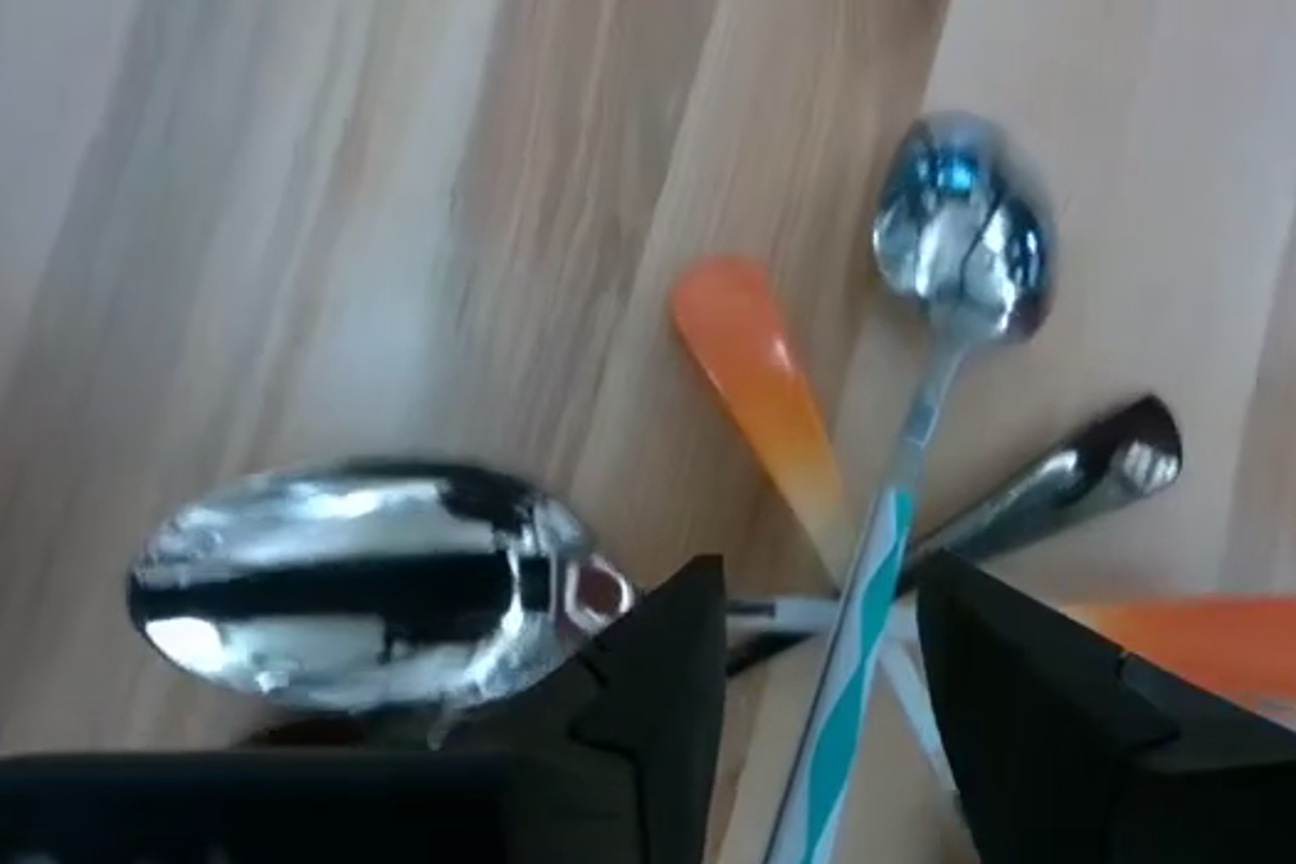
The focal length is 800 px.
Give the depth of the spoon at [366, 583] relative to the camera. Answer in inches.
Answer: roughly 5in
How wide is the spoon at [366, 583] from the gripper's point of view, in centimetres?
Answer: roughly 4cm
